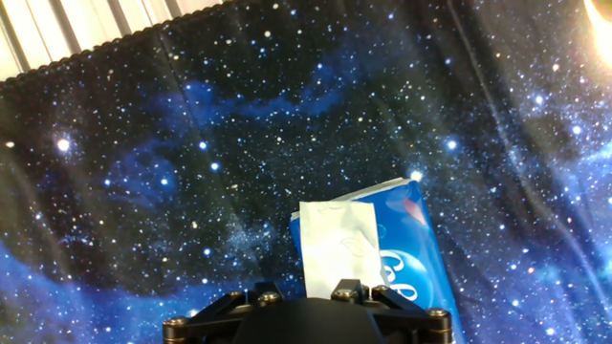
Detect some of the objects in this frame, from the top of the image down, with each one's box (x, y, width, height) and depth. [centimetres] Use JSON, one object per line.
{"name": "blue tissue pack", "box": [290, 178, 176, 166], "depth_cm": 29.4}
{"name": "white paper packet", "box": [299, 202, 89, 97], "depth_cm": 28.7}

